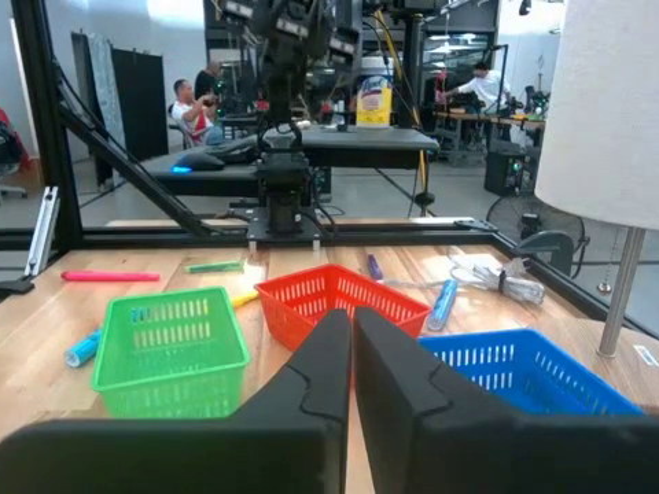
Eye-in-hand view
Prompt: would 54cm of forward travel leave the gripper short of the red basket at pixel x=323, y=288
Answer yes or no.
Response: no

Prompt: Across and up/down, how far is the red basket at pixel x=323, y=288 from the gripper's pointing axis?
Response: right 0.6cm, then down 16.9cm

